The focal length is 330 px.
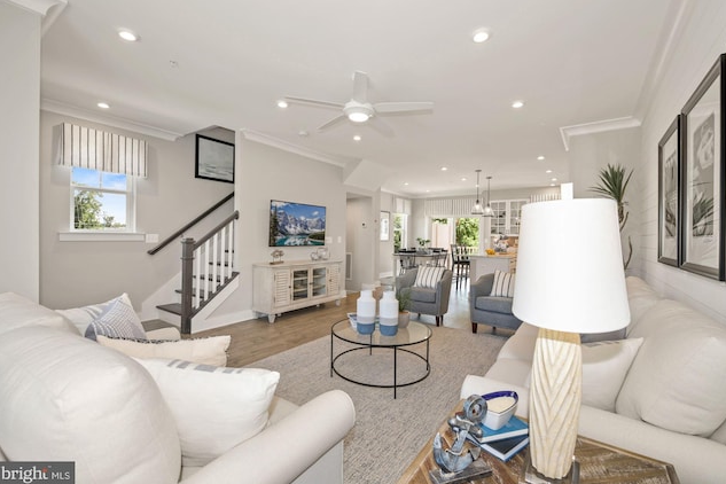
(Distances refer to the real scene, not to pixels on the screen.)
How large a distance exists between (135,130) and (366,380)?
14.8 ft

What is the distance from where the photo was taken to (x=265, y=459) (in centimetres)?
94

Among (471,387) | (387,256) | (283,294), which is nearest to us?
(471,387)

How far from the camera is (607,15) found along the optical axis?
7.27ft

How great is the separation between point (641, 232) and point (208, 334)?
5453mm

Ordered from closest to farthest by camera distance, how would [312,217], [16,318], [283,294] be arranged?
[16,318] < [283,294] < [312,217]

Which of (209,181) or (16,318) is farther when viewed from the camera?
(209,181)

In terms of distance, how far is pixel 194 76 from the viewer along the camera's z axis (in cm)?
317

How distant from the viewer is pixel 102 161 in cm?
417

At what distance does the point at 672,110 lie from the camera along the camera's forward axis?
2475 millimetres

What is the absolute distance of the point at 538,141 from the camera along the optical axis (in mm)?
5098

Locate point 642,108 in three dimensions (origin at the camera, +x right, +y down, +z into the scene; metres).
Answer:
(3.08, -1.47, 3.63)

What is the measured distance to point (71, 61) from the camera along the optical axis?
9.78ft

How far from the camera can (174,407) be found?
98 cm

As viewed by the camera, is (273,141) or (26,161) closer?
(26,161)

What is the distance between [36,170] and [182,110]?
7.68 ft

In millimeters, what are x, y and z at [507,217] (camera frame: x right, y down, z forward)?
(4349, -743, 9901)

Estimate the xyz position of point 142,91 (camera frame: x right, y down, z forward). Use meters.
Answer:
(-2.37, -1.62, 3.53)

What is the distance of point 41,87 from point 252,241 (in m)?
2.85

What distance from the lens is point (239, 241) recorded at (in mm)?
4809

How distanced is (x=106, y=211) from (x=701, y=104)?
19.4ft

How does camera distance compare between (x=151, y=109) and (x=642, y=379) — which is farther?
(x=151, y=109)

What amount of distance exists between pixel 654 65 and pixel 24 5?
15.2 ft
